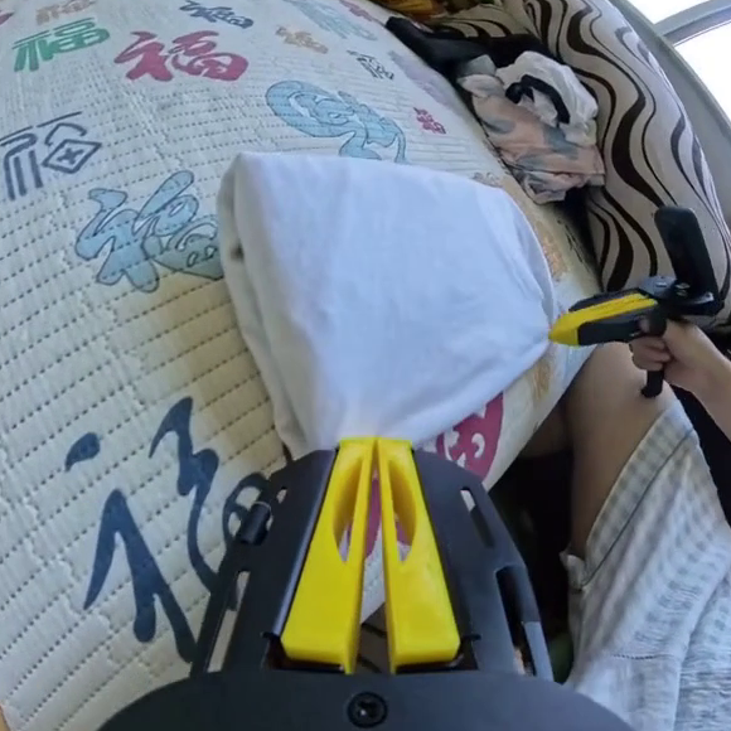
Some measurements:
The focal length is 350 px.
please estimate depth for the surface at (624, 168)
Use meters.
0.384 m
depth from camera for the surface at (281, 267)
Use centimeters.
12.8 cm
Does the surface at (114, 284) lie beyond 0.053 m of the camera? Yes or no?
yes
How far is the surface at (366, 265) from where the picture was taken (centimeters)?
15.0 cm
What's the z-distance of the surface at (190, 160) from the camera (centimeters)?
15.9 cm
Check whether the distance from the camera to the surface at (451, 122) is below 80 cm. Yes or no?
yes
